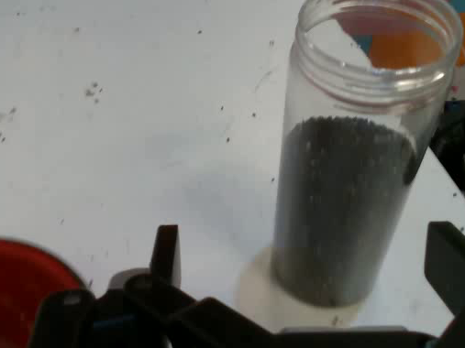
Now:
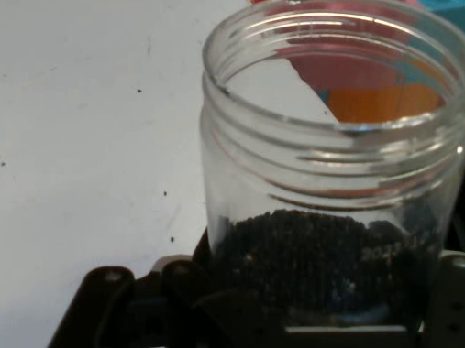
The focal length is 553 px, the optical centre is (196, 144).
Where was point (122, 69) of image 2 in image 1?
[185, 15]
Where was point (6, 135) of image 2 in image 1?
[100, 70]
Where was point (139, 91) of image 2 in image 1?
[200, 32]
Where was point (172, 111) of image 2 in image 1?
[227, 47]
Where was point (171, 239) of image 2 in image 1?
[227, 139]
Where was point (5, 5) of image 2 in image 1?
out of view
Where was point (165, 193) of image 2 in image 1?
[222, 108]
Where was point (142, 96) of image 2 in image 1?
[202, 36]
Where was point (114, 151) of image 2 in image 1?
[182, 79]
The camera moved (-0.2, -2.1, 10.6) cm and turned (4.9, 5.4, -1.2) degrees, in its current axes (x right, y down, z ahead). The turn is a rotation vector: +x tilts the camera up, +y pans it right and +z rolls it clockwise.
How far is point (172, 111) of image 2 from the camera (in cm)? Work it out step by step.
Match in image 1: (227, 47)
Lens distortion: small
Without the rotation = (227, 47) rotated by (-4.9, -5.4, 1.2) degrees = (176, 95)
Shift in y = 95 - 111 = -16 px
Pixels from centre = 95 - 144 = -49 px
Depth = (focal length × move down - pixels from centre × move ahead) / shift = (553 × (-2.1) - (-49) × 10.6) / (-16) = (-1161.3 - (-519.4)) / (-16) = -641.9 / (-16) = 40.1 cm
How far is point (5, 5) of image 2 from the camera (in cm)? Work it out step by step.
Match in image 1: out of view, so can't triangulate
Estimated depth ≈ 49.5 cm
